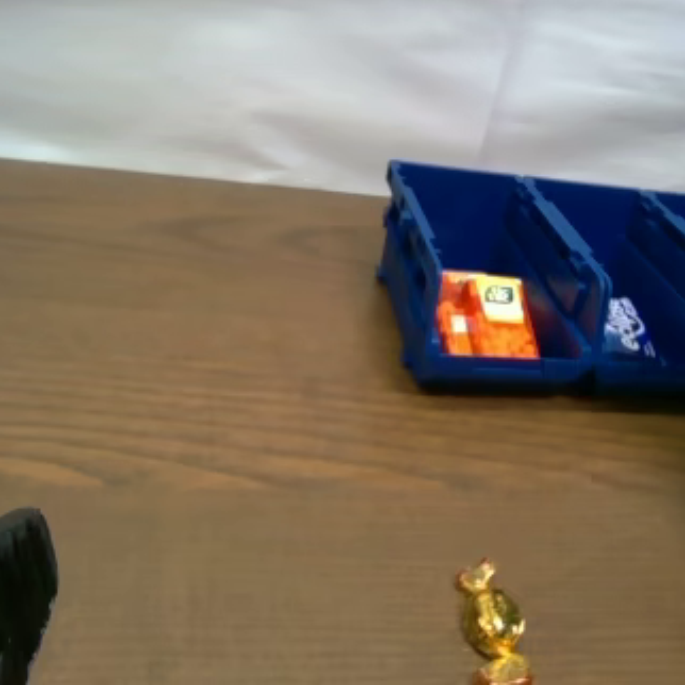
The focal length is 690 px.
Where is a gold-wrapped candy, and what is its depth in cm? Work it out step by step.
Position in the image: (494, 622)
Endpoints: (462, 627), (523, 620)
Size in pixels = √((523 - 462)² + (627 - 620)²) = 61 px
Real size ≈ 2.4 cm
Distance = focal length · real size / size in pixels = 690 · 2.4 / 61 = 27.1 cm
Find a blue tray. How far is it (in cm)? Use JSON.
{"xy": [681, 252], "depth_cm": 45.3}
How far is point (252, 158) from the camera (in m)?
0.584
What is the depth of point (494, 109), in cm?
58.9
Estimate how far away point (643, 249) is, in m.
0.492
